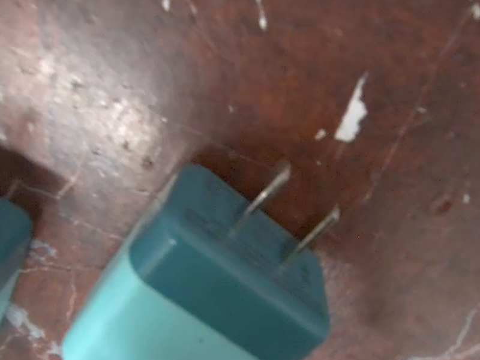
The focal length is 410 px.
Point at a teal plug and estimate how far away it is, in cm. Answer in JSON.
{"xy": [201, 320], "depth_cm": 7.5}
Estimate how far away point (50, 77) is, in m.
0.087
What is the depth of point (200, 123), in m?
0.090
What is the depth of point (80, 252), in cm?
10.5
